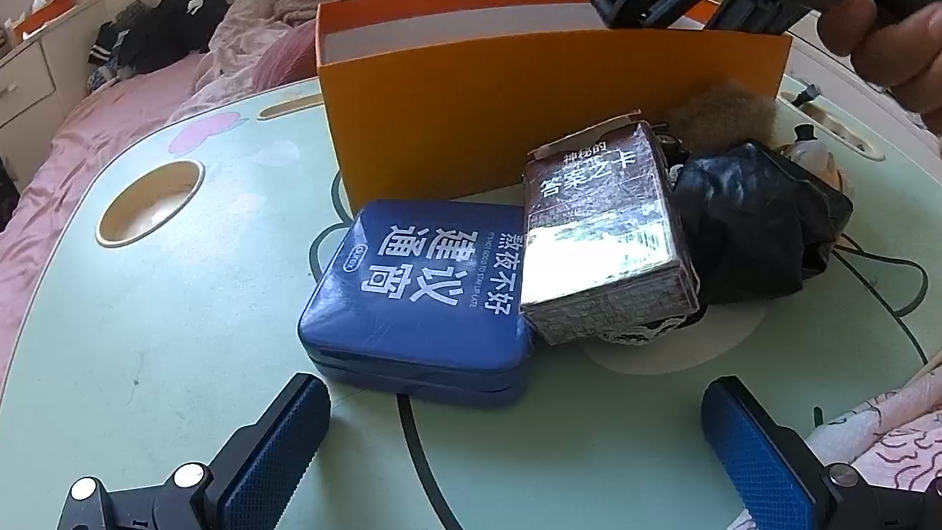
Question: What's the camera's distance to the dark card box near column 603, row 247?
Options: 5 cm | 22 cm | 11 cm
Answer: 11 cm

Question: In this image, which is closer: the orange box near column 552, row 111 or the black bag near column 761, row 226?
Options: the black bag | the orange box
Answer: the black bag

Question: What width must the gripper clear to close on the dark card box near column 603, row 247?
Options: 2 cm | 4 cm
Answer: 4 cm

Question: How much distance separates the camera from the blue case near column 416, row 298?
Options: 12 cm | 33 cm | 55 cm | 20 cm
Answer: 12 cm

